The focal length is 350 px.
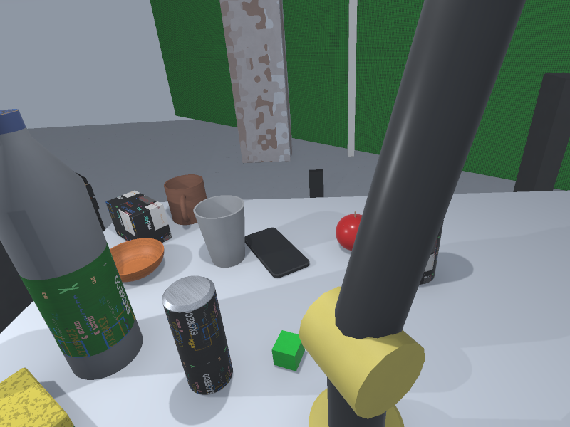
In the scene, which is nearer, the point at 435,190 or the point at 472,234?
the point at 435,190

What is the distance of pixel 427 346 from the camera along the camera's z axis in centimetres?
43.5

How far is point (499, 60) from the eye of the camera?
0.191 m

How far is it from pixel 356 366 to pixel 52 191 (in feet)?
1.012

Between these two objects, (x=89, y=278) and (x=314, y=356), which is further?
(x=89, y=278)

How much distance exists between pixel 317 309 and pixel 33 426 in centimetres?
31.5

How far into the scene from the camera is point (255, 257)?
0.625m

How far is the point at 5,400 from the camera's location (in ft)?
1.244

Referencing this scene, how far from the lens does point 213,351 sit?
37.0cm

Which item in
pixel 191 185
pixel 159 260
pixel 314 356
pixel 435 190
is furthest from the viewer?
pixel 191 185

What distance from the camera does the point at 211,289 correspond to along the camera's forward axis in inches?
14.01

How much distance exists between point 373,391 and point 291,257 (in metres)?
0.368

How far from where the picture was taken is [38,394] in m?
0.382

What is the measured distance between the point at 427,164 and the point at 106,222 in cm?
261.7

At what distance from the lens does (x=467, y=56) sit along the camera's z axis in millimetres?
184

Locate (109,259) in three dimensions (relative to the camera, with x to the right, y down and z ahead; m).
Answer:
(-0.201, 0.053, 0.404)

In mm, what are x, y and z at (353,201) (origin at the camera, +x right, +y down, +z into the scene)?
(153, -26, 784)
